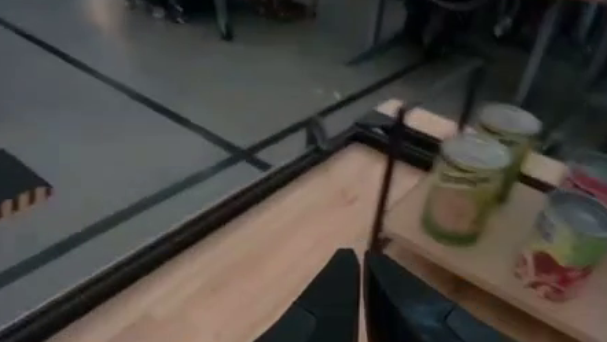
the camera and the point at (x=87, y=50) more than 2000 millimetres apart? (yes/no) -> Yes.
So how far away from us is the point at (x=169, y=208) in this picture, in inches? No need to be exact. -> The camera is 78 inches from the point at (x=169, y=208).
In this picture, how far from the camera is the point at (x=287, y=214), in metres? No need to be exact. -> The camera is 0.56 metres from the point at (x=287, y=214).
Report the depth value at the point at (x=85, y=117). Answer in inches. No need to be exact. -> Roughly 103 inches from the viewpoint.
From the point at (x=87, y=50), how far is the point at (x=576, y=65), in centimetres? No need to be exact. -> Around 377 centimetres.
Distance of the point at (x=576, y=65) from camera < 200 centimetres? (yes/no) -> No.
